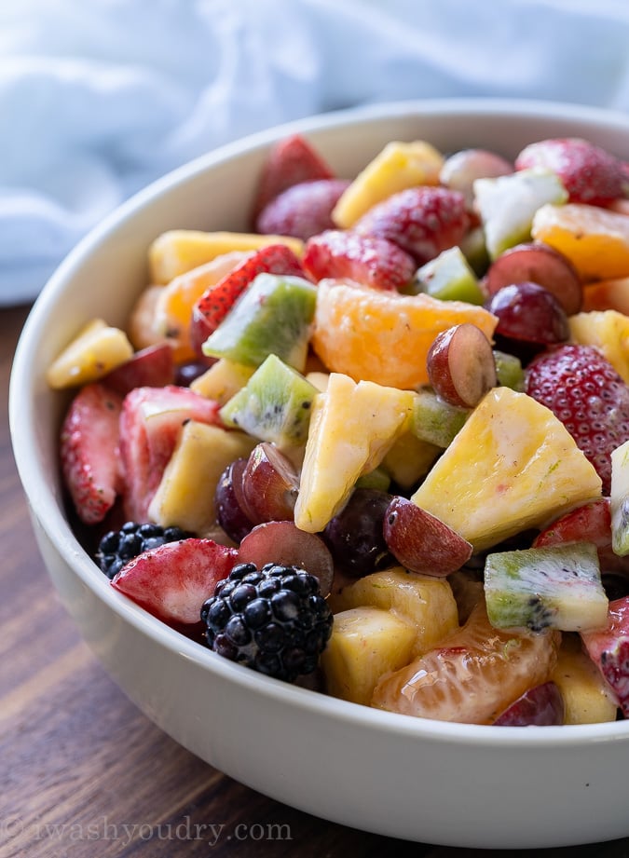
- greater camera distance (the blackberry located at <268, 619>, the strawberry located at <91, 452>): The strawberry.
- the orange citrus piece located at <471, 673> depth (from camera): 287mm.
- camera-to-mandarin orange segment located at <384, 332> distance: 324mm.
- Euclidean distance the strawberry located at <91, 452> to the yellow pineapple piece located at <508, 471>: 99mm.
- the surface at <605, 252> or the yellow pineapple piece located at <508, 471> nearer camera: The yellow pineapple piece located at <508, 471>.
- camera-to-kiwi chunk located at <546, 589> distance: 291mm.
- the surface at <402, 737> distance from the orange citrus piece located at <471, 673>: 22mm.
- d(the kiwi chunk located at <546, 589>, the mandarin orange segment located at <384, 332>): 66mm.
